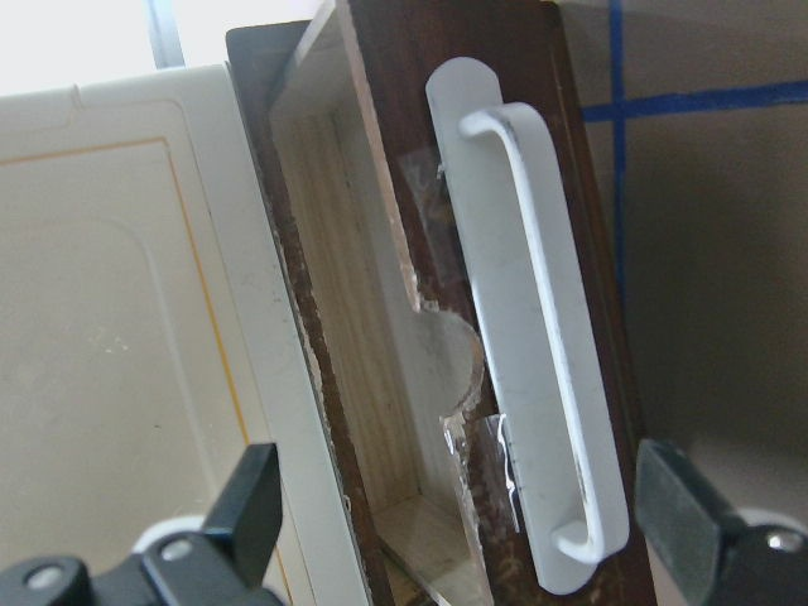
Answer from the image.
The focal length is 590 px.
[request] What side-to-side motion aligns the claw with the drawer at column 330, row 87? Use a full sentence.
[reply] The left/right displacement of the drawer at column 330, row 87 relative to the tool tip is 6.1 centimetres to the left.
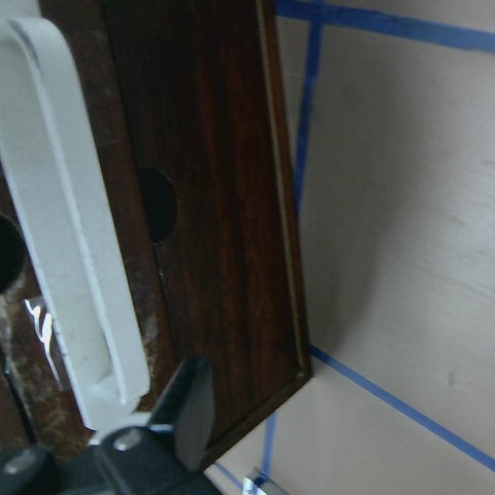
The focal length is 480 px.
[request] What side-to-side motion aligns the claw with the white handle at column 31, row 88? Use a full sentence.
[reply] The left/right displacement of the white handle at column 31, row 88 relative to the tool tip is 11.7 centimetres to the left.
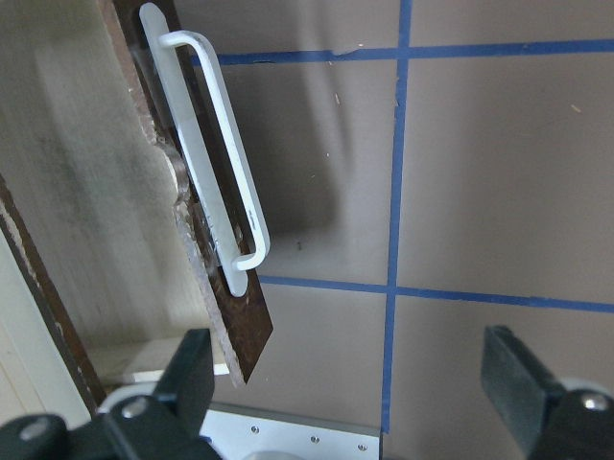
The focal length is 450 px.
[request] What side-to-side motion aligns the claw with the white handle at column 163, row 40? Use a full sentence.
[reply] The left/right displacement of the white handle at column 163, row 40 relative to the tool tip is 10.6 centimetres to the left.
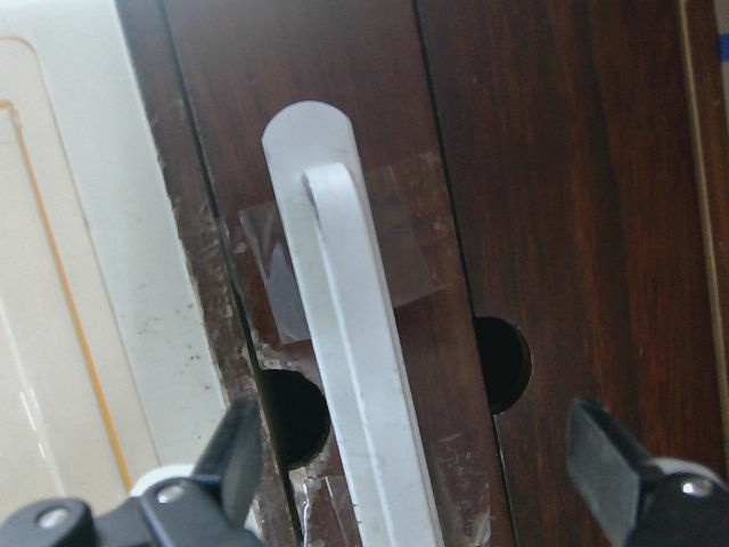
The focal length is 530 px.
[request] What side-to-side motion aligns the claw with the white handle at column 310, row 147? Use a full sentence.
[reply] The left/right displacement of the white handle at column 310, row 147 relative to the tool tip is 3.2 centimetres to the left.
